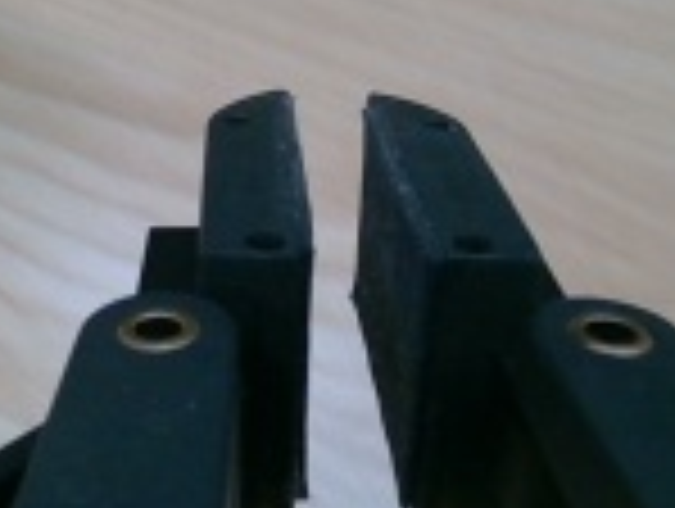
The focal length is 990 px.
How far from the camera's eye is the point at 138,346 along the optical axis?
0.229 feet

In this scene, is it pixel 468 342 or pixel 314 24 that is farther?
pixel 314 24

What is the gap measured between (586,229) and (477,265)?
0.452ft

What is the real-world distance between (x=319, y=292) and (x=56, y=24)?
4.12 inches

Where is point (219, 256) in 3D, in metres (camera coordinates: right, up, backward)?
(-0.009, 0.000, -0.077)

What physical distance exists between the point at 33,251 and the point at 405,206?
0.132 metres

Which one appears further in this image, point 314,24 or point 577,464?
point 314,24

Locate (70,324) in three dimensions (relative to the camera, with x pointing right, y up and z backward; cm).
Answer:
(-5.2, -1.3, -18.9)

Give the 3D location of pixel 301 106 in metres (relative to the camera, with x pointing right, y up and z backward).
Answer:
(-0.009, 0.034, -0.227)

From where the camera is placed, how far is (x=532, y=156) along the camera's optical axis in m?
0.220

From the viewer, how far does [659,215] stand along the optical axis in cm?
21.2

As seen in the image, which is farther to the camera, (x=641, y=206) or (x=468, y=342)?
(x=641, y=206)

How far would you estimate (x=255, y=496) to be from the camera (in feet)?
0.273

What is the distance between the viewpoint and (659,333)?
0.073 meters

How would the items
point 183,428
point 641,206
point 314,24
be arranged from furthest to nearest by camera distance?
point 314,24 → point 641,206 → point 183,428

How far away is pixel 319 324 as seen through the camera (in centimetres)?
19.1

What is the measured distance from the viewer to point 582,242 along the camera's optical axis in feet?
0.677

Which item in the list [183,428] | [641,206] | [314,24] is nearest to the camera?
[183,428]

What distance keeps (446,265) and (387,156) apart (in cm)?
2.0

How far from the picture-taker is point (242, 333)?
0.079 metres

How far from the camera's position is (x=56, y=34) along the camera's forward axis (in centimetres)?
23.9

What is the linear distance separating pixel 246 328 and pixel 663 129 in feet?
0.565
